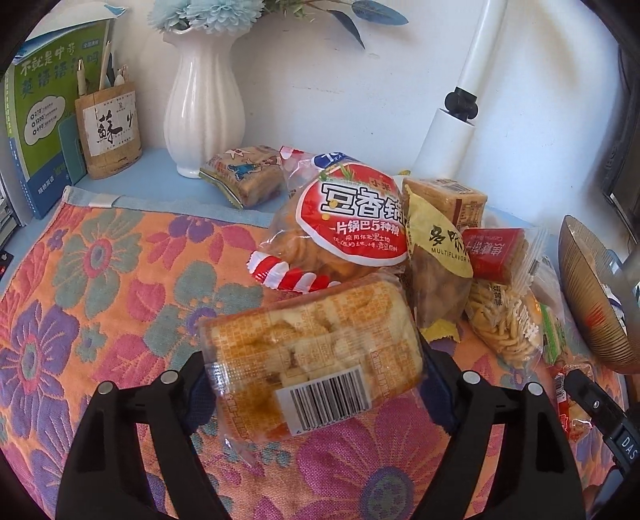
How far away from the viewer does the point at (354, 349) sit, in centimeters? 8.0
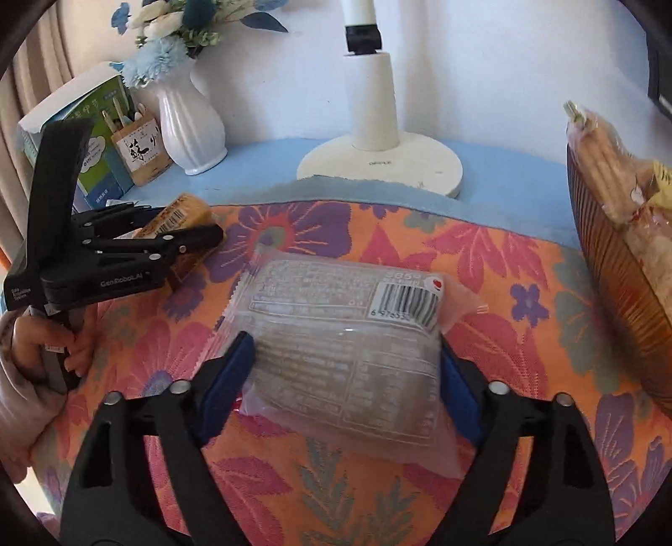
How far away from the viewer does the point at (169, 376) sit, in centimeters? 12.9
